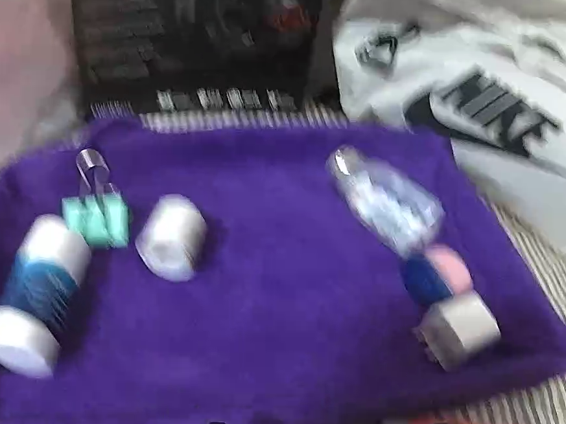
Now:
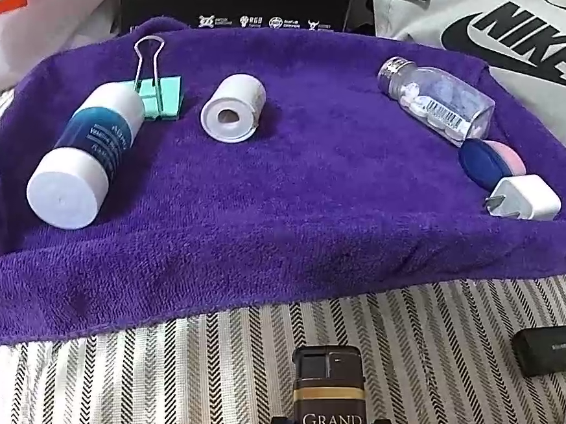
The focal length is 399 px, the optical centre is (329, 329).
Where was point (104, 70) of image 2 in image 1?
[56, 182]
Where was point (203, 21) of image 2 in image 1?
[161, 99]
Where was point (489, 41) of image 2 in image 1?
[452, 118]
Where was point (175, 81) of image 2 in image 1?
[120, 204]
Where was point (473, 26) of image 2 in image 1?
[437, 100]
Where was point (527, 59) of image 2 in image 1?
[493, 137]
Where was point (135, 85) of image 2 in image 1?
[83, 209]
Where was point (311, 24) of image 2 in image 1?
[270, 96]
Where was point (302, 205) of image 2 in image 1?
[229, 353]
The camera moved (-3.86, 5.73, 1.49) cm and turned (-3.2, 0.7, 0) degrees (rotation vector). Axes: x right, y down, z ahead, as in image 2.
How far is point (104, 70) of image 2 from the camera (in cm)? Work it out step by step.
Match in image 1: (56, 182)
Lens distortion: too large to triangulate
Estimated depth ≈ 18.8 cm
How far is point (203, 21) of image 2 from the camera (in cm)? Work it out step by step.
Match in image 1: (161, 99)
Lens distortion: too large to triangulate
Estimated depth ≈ 26.2 cm
